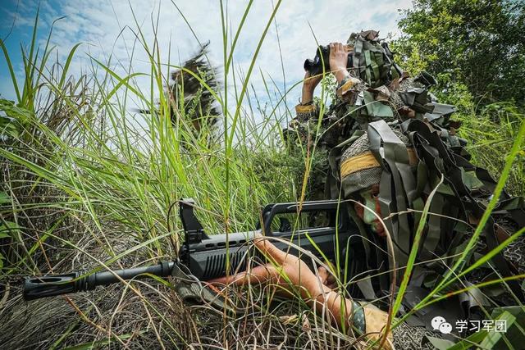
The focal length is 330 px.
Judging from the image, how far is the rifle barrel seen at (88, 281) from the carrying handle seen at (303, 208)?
Roughly 15.1 inches.
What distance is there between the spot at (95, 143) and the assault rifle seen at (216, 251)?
Roughly 17.9 inches.
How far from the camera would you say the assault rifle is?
Roughly 21.4 inches.
